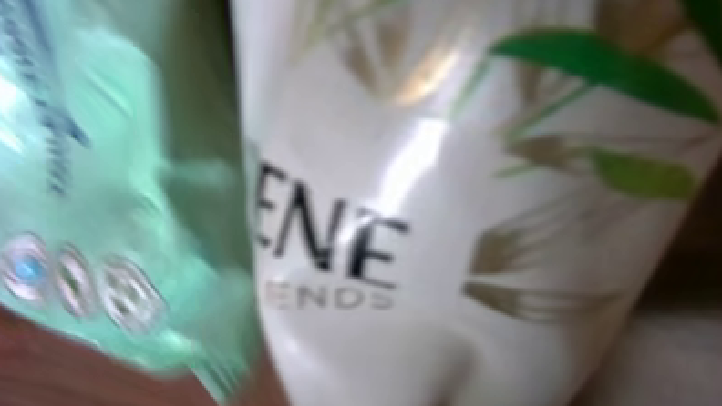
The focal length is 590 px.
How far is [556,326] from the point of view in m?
0.061

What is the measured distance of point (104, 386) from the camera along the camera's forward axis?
0.222 metres

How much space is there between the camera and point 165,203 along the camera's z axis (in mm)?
102

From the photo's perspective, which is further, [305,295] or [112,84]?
[112,84]

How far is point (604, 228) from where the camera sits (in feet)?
0.191

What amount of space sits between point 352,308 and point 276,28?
0.101 feet

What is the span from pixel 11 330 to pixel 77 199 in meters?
0.167

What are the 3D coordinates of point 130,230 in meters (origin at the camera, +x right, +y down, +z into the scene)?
(-0.040, 0.005, 0.107)

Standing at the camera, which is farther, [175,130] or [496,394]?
[175,130]

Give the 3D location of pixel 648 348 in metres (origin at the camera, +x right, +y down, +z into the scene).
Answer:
(0.047, 0.024, 0.092)

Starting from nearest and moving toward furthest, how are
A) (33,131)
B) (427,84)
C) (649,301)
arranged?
(427,84)
(649,301)
(33,131)

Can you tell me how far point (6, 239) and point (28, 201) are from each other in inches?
0.48

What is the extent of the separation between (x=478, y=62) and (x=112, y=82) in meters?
0.065

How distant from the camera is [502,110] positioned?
5.5 cm

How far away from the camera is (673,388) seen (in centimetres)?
9.3

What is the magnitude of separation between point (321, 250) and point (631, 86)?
3.5 cm

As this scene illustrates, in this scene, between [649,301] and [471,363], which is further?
[649,301]

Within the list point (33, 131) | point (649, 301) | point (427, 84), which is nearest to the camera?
point (427, 84)

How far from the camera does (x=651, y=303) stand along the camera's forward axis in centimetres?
8.9

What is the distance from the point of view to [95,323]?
0.117 metres

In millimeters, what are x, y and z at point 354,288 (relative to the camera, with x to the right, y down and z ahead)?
(-1, 9, 63)

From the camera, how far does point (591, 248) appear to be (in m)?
0.059

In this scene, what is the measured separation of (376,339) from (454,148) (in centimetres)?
2.2
